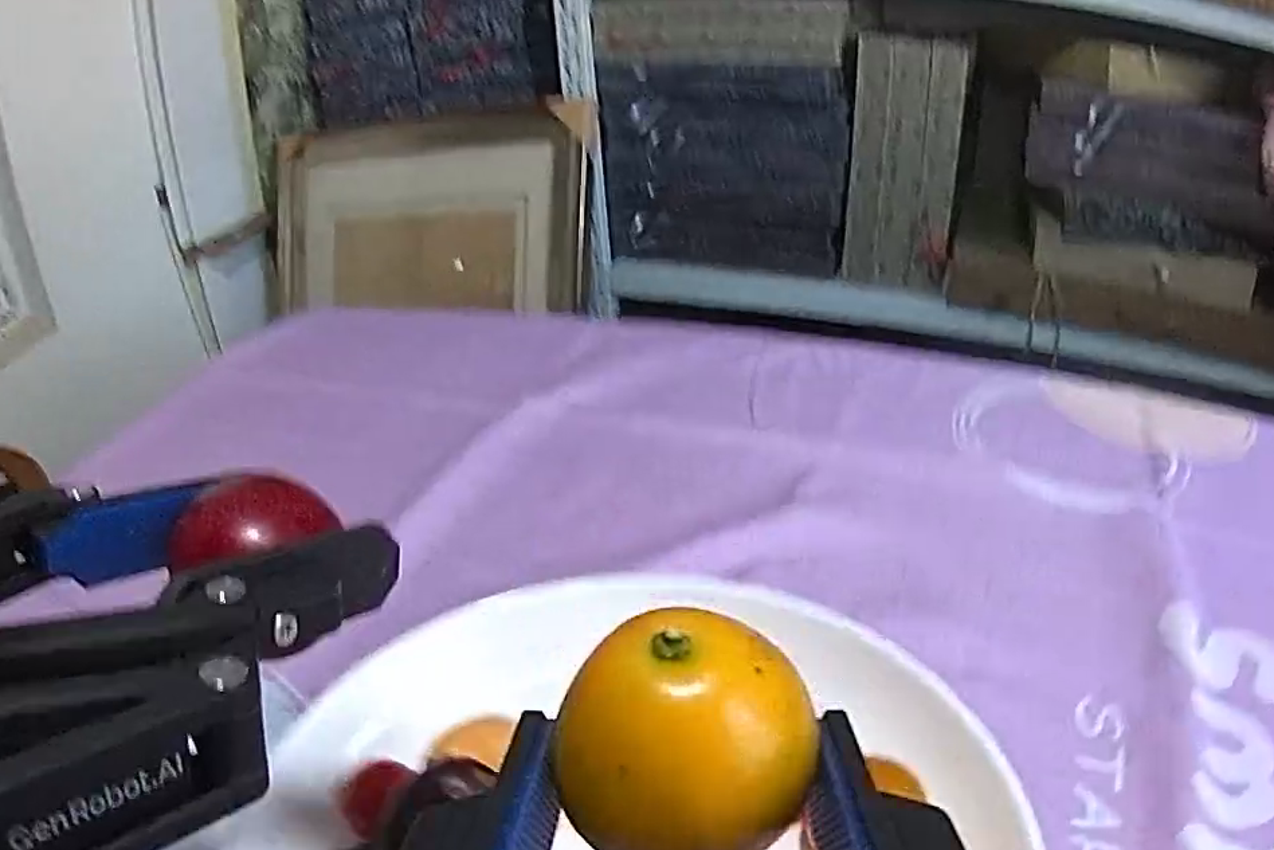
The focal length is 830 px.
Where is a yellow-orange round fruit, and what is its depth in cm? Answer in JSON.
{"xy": [689, 729], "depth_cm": 9.9}
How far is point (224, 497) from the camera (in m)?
0.154
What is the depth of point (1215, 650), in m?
0.322
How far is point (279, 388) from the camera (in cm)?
58.5
